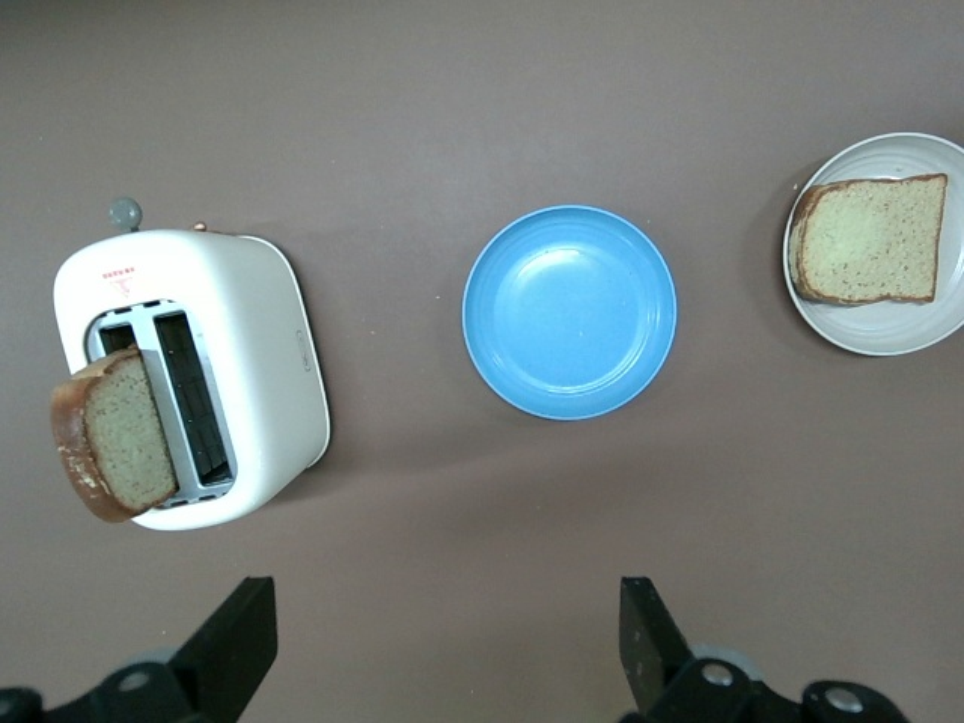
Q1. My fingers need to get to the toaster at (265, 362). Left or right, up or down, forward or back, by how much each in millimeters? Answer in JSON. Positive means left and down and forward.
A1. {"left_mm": 163, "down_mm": -41, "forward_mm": 295}

